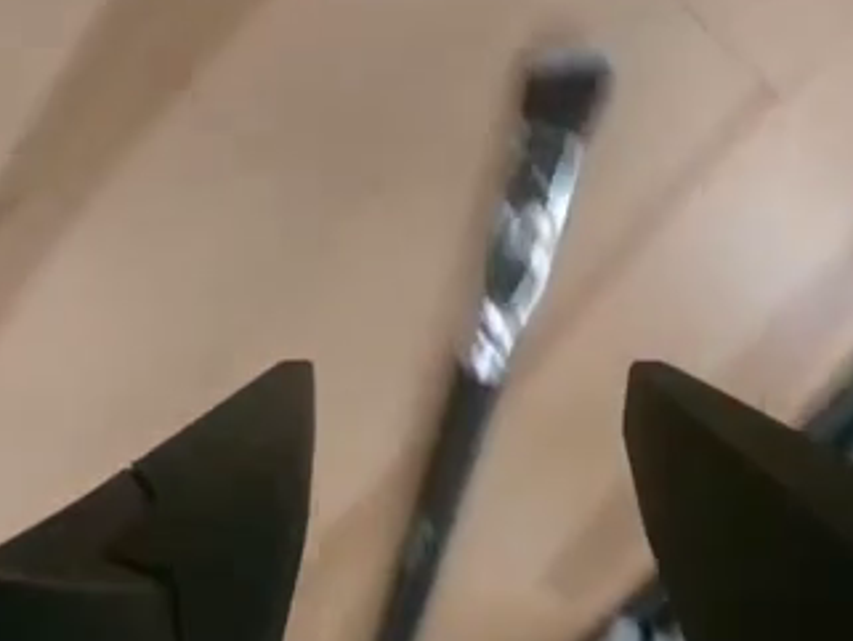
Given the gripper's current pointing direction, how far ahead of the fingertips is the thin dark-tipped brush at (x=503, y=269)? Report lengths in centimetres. Around 3.1 cm.
